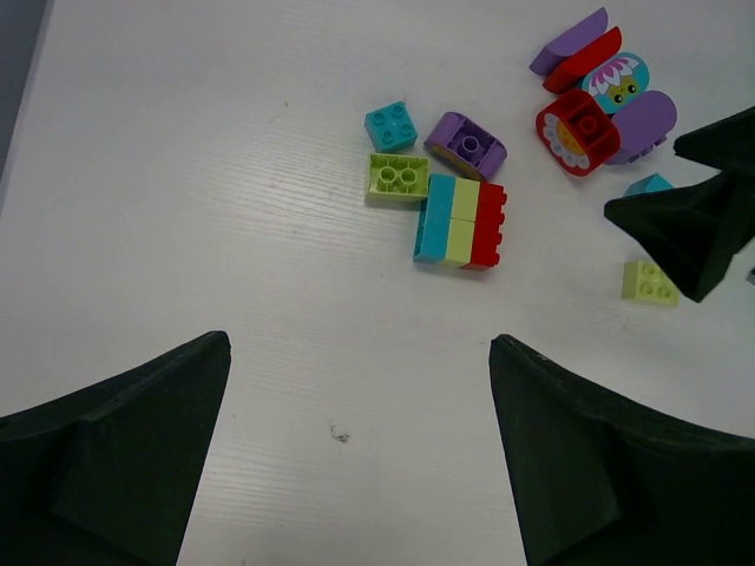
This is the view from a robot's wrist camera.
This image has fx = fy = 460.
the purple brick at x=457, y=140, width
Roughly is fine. ~37 mm
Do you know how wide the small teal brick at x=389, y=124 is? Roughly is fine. ~34 mm
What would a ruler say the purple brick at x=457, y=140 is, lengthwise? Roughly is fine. ~59 mm
